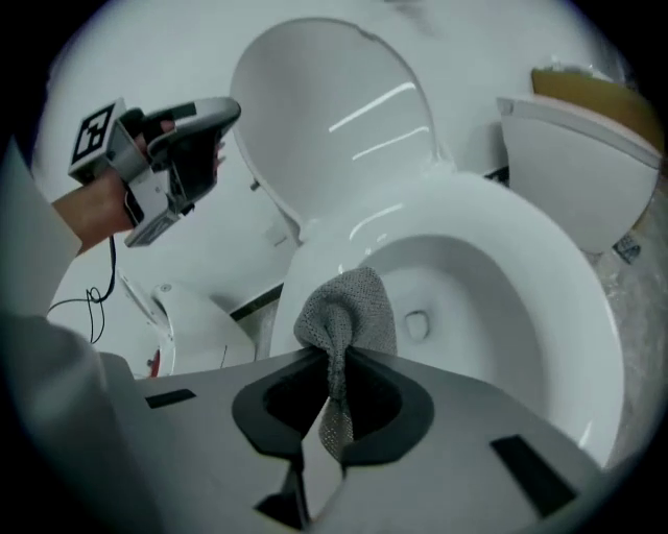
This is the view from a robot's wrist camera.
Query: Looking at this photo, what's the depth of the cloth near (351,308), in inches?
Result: approx. 4.3 in
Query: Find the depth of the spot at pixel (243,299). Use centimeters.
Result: approx. 95.5 cm
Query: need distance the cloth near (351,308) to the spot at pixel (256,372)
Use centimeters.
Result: approx. 7.0 cm
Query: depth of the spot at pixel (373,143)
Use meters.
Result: approx. 0.246 m
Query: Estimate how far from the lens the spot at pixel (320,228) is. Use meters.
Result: approx. 0.294 m
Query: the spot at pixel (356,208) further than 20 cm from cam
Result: yes
